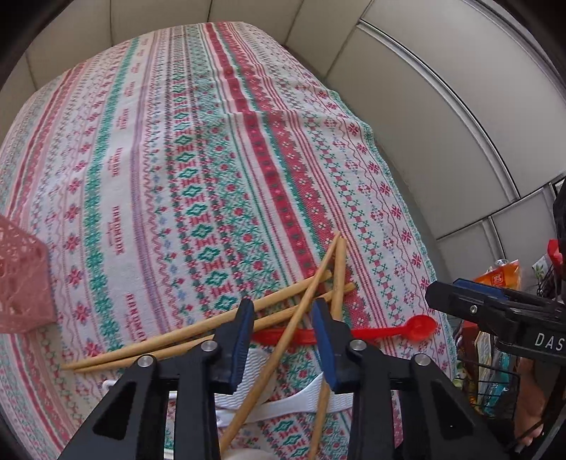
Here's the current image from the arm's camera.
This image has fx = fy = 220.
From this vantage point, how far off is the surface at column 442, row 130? The surface at column 442, row 130 sits about 0.405 m away.
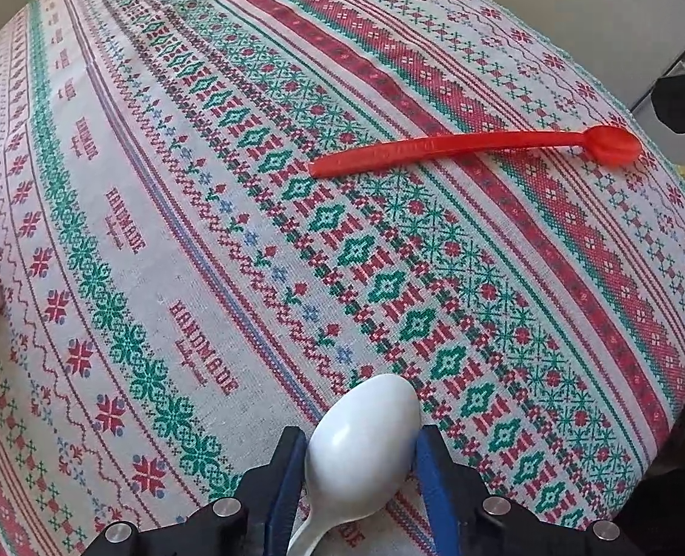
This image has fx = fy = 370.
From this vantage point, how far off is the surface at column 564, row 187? The surface at column 564, row 187 sits about 0.157 m away.
